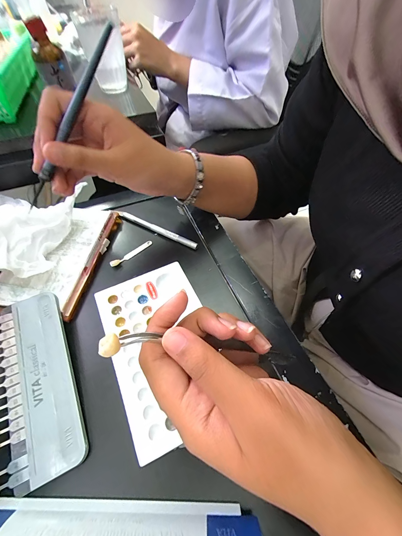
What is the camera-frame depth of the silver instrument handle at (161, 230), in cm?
29.9
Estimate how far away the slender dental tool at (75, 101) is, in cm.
18.4
